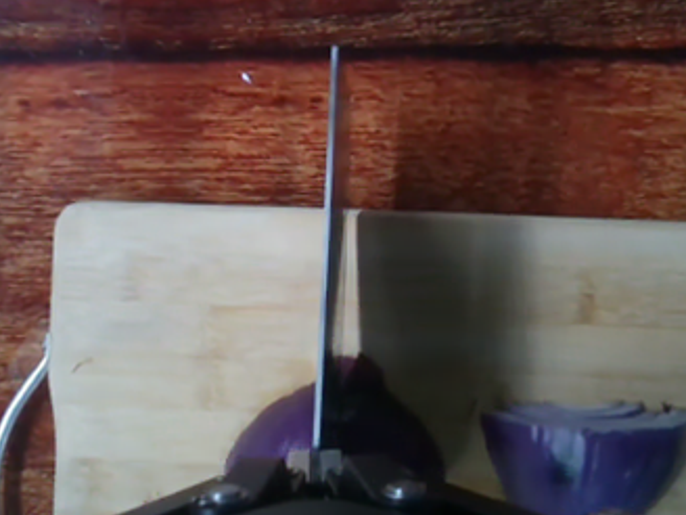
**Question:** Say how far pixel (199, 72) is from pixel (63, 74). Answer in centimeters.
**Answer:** 5.5 cm

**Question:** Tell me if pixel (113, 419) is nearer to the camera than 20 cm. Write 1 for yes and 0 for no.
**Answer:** 0

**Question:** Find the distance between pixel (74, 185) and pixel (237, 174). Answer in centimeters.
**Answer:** 6.6 cm

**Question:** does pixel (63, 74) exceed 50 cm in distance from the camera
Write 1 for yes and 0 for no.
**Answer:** 0

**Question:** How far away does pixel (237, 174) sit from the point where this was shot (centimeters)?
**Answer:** 37.7 cm

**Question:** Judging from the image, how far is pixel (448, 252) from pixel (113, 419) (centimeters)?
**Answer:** 14.3 cm

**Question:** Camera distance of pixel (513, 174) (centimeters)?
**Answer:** 37.1 cm

